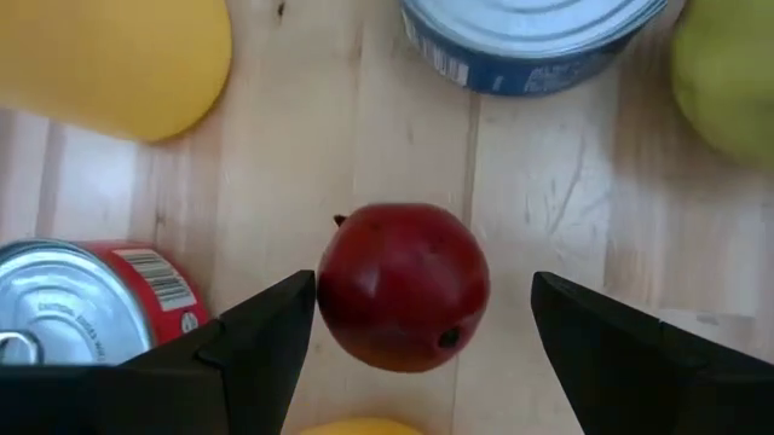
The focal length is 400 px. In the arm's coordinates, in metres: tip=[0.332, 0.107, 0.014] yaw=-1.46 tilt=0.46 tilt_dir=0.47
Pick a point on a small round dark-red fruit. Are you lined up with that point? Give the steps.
Small round dark-red fruit: pixel (403, 285)
Spot straight below the gripper: (425, 286)
Gap right in the picture ≈ -0.004 m
Gap up in the picture ≈ 0.002 m
Picture right, in the arm's axes = (cos(yaw), sin(yaw)) = (cos(-1.46), sin(-1.46)) = (0.111, -0.994)
Picture up, in the arm's axes = (-sin(yaw), cos(yaw)) = (0.994, 0.111)
Move = gap right × picture right + gap up × picture up = -0.004 × (0.111, -0.994) + 0.002 × (0.994, 0.111) = (0.002, 0.004) m
Target = tip + move = (0.332, 0.107) + (0.002, 0.004) = (0.334, 0.111) m
Distance to move = √(0.002² + 0.004²) = 0.004 m
Lined up (within 0.02 m)? 0.004 < 0.02, so yes
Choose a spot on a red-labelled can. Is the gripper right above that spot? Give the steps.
Red-labelled can: pixel (73, 314)
Spot straight below the gripper: (425, 286)
Gap right in the picture ≈ -0.113 m
Gap up in the picture ≈ -0.012 m
Picture right, in the arm's axes = (cos(yaw), sin(yaw)) = (cos(-1.46), sin(-1.46)) = (0.111, -0.994)
Picture up, in the arm's axes = (-sin(yaw), cos(yaw)) = (0.994, 0.111)
Move = gap right × picture right + gap up × picture up = -0.113 × (0.111, -0.994) + (-0.012) × (0.994, 0.111) = (-0.024, 0.111) m
Target = tip + move = (0.332, 0.107) + (-0.024, 0.111) = (0.308, 0.218) m
Distance to move = √((-0.024)² + 0.111²) = 0.114 m
Lined up (within 0.02 m)? 0.114 ≥ 0.02, so no
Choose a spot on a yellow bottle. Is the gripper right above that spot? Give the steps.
Yellow bottle: pixel (115, 61)
Spot straight below the gripper: (425, 286)
Gap right in the picture ≈ -0.085 m
Gap up in the picture ≈ 0.063 m
Picture right, in the arm's axes = (cos(yaw), sin(yaw)) = (cos(-1.46), sin(-1.46)) = (0.111, -0.994)
Picture up, in the arm's axes = (-sin(yaw), cos(yaw)) = (0.994, 0.111)
Move = gap right × picture right + gap up × picture up = -0.085 × (0.111, -0.994) + 0.063 × (0.994, 0.111) = (0.053, 0.091) m
Target = tip + move = (0.332, 0.107) + (0.053, 0.091) = (0.385, 0.198) m
Distance to move = √(0.053² + 0.091²) = 0.105 m
Lined up (within 0.02 m)? 0.105 ≥ 0.02, so no
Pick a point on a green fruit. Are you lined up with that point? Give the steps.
Green fruit: pixel (726, 73)
Spot straight below the gripper: (425, 286)
Gap right in the picture ≈ 0.069 m
Gap up in the picture ≈ 0.050 m
Picture right, in the arm's axes = (cos(yaw), sin(yaw)) = (cos(-1.46), sin(-1.46)) = (0.111, -0.994)
Picture up, in the arm's axes = (-sin(yaw), cos(yaw)) = (0.994, 0.111)
Move = gap right × picture right + gap up × picture up = 0.069 × (0.111, -0.994) + 0.050 × (0.994, 0.111) = (0.057, -0.063) m
Target = tip + move = (0.332, 0.107) + (0.057, -0.063) = (0.389, 0.044) m
Distance to move = √(0.057² + (-0.063)²) = 0.085 m
Lined up (within 0.02 m)? 0.085 ≥ 0.02, so no
